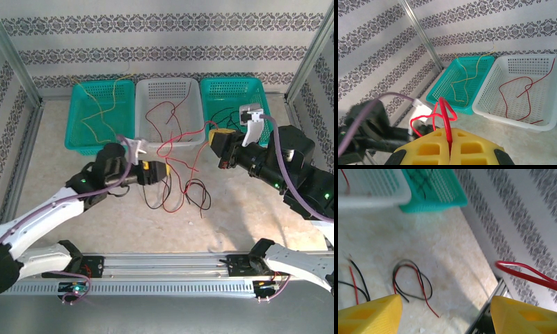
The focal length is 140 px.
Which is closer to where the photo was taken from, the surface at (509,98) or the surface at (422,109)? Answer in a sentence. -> Out of the surface at (509,98) and the surface at (422,109), closest to the camera is the surface at (422,109).
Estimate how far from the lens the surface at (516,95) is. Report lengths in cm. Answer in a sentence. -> The surface at (516,95) lies at roughly 59.1cm from the camera.
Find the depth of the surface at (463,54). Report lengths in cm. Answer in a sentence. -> Along the camera's viewing axis, the surface at (463,54) is 87.3cm out.
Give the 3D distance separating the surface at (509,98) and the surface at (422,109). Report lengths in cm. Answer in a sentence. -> Between the surface at (509,98) and the surface at (422,109), the distance is 44.7cm.
